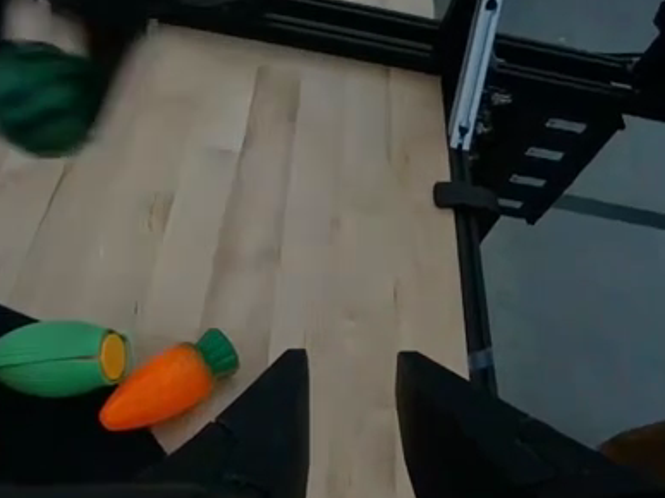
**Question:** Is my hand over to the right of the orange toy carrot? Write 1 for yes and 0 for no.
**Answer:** 1

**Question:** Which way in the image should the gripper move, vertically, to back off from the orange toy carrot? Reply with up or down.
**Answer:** Up

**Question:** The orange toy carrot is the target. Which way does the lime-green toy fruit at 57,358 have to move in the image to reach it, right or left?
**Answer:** Right

